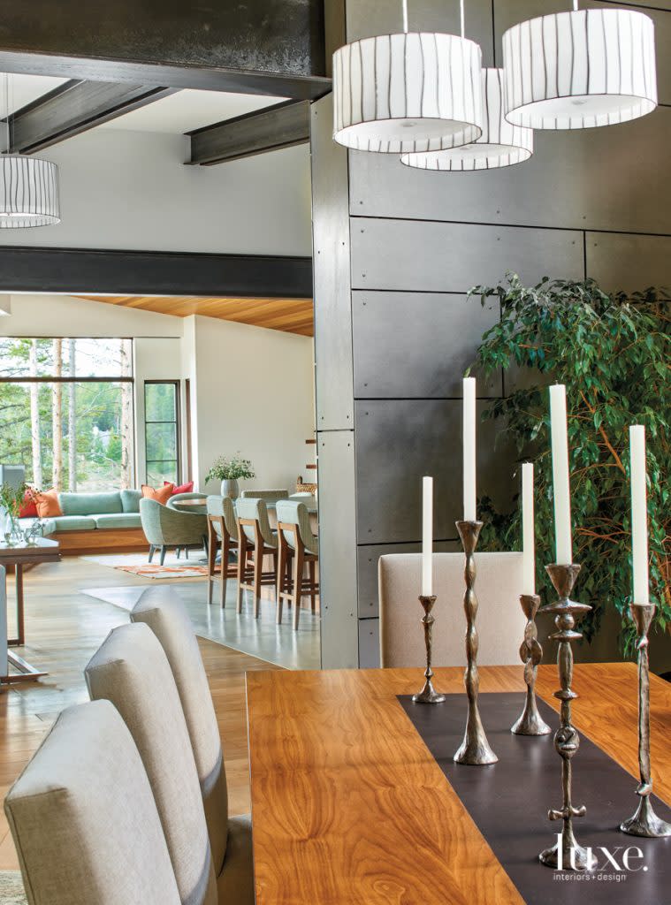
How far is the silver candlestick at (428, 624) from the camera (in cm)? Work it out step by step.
Endpoints: (428, 595), (428, 704)
Physical size: about 23.7 cm
Size in the image = 704 - 595 = 109 px
Focal length: about 1010 px
Distance from the camera = focal length * physical size / size in the image = 1010 * 23.7 / 109 = 219.6 cm
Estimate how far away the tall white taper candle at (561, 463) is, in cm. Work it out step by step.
Endpoints: (557, 384), (563, 565)
Physical size: about 24.6 cm
Size in the image = sqrt((563 - 557)^2 + (565 - 384)^2) = 181 px
Distance from the camera = focal length * physical size / size in the image = 1010 * 24.6 / 181 = 137.3 cm
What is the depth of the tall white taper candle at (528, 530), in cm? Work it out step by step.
Endpoints: (527, 462), (529, 596)
Physical size: about 23.3 cm
Size in the image = sqrt((529 - 527)^2 + (596 - 462)^2) = 134 px
Distance from the camera = focal length * physical size / size in the image = 1010 * 23.3 / 134 = 175.6 cm
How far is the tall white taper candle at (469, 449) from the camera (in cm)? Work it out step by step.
Endpoints: (469, 377), (468, 522)
Physical size: about 24.7 cm
Size in the image = sqrt((469 - 468)^2 + (522 - 377)^2) = 145 px
Distance from the camera = focal length * physical size / size in the image = 1010 * 24.7 / 145 = 172.0 cm
